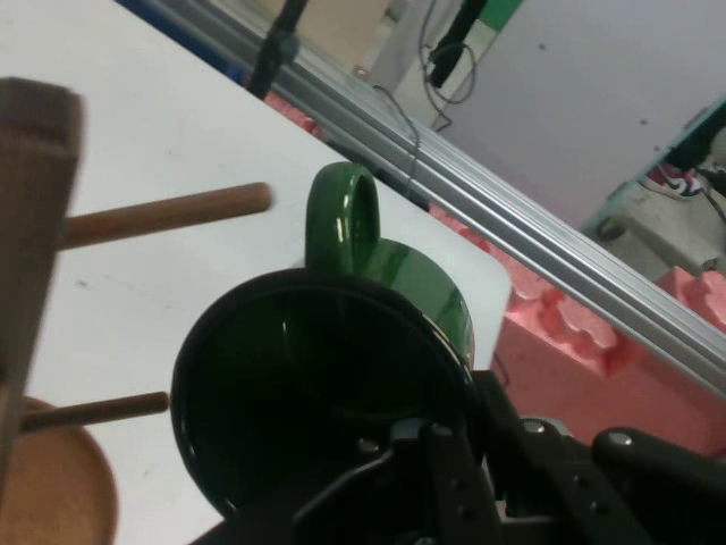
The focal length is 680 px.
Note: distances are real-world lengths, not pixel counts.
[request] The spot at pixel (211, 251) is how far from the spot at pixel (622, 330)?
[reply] 0.678m
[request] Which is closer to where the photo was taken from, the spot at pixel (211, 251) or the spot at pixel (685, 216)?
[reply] The spot at pixel (211, 251)
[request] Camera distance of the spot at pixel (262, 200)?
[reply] 0.204m
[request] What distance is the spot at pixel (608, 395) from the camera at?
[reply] 1.174m
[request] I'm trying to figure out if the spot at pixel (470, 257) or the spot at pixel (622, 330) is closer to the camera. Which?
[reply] The spot at pixel (470, 257)
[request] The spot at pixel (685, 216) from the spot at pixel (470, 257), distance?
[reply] 1.971m
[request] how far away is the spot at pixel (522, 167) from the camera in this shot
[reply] 1.122m
